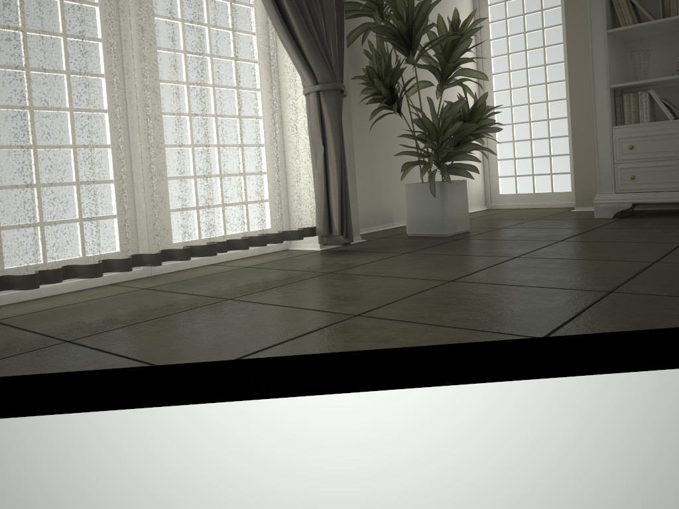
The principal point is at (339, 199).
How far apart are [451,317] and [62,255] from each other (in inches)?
62.2

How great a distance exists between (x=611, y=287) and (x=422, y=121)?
6.02 ft

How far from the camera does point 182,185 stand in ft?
8.84

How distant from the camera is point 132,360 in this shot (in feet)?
4.92

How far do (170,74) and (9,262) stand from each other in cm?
105

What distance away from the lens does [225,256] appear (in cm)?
331

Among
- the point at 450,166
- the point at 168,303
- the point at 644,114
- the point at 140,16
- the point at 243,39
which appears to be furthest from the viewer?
the point at 644,114

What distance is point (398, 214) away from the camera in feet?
15.5

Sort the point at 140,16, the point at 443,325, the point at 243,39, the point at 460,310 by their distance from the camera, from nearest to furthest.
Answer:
the point at 443,325 < the point at 460,310 < the point at 140,16 < the point at 243,39

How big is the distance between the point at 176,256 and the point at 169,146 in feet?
1.69

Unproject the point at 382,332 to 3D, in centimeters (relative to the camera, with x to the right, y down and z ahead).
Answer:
(12, 36, 160)

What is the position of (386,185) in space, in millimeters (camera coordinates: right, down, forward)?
(368, -105, 4609)

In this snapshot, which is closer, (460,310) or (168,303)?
(460,310)

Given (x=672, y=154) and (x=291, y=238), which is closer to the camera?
(x=291, y=238)

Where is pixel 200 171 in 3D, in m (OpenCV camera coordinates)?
(-0.66, -0.13, 2.78)

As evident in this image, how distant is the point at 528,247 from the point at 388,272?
89cm

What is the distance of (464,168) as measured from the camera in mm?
3832

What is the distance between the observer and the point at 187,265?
3.11 metres

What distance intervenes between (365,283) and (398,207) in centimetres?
244

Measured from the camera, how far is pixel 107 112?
2.46 m

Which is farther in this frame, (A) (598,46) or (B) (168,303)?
(A) (598,46)

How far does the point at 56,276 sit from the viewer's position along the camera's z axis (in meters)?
2.28

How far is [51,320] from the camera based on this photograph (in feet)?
6.77
